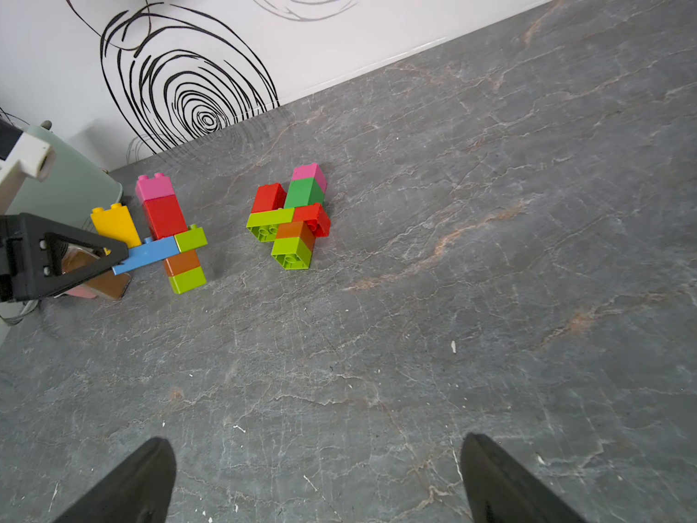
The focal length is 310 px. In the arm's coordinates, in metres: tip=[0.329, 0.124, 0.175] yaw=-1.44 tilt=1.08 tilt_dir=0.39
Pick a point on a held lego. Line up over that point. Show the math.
Held lego: pixel (171, 229)
Going straight down, the gripper lands at: (417, 468)
Gap right in the image ≈ -0.206 m
Gap up in the image ≈ 0.203 m
Image right, in the arm's axes = (cos(yaw), sin(yaw)) = (cos(-1.44), sin(-1.44)) = (0.130, -0.991)
Image up, in the arm's axes = (-sin(yaw), cos(yaw)) = (0.991, 0.130)
Move = gap right × image right + gap up × image up = -0.206 × (0.130, -0.991) + 0.203 × (0.991, 0.130) = (0.174, 0.231) m
New position = tip + move = (0.329, 0.124) + (0.174, 0.231) = (0.503, 0.355) m
Distance to move = √(0.174² + 0.231²) = 0.289 m
Already lined up (within 0.02 m)? 0.289 ≥ 0.02, so no
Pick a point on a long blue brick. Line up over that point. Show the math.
Long blue brick: pixel (147, 253)
Going straight down, the gripper lands at: (417, 468)
Gap right in the image ≈ -0.224 m
Gap up in the image ≈ 0.175 m
Image right, in the arm's axes = (cos(yaw), sin(yaw)) = (cos(-1.44), sin(-1.44)) = (0.130, -0.991)
Image up, in the arm's axes = (-sin(yaw), cos(yaw)) = (0.991, 0.130)
Move = gap right × image right + gap up × image up = -0.224 × (0.130, -0.991) + 0.175 × (0.991, 0.130) = (0.144, 0.245) m
New position = tip + move = (0.329, 0.124) + (0.144, 0.245) = (0.473, 0.369) m
Distance to move = √(0.144² + 0.245²) = 0.284 m
Already lined up (within 0.02 m)? 0.284 ≥ 0.02, so no
